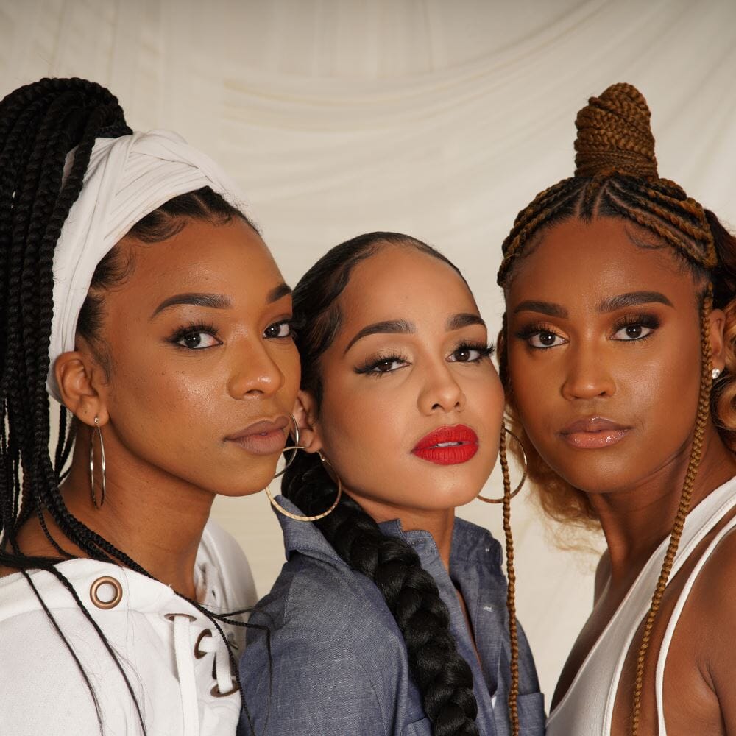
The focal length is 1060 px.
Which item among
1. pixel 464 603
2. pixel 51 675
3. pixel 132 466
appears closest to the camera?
pixel 51 675

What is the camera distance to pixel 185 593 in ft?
9.57

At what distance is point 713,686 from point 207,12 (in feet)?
13.6

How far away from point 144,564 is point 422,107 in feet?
11.7

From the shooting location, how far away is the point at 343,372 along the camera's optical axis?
9.71 feet

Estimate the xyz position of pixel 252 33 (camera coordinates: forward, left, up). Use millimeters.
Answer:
(5430, 594, 1715)

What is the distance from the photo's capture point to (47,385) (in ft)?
8.68

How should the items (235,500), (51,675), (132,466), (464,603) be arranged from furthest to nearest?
(235,500) > (464,603) > (132,466) > (51,675)

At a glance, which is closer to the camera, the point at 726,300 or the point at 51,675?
the point at 51,675

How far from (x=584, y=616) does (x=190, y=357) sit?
144 inches

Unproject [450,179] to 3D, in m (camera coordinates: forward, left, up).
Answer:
(5.66, -0.44, 1.01)

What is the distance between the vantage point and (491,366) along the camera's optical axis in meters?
3.05

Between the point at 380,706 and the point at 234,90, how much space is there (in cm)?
367

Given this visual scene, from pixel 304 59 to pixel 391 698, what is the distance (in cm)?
380

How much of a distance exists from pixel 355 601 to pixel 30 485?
0.86m

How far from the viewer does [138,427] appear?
2.60 metres

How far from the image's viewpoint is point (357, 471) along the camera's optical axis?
292cm

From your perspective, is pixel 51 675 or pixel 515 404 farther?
pixel 515 404

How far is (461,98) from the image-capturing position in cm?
567

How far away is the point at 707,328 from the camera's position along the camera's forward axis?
9.61 feet

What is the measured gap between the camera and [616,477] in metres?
2.92

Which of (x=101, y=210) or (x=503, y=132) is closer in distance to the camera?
(x=101, y=210)

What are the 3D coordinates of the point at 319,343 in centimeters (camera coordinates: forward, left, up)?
(304, 14, 7)
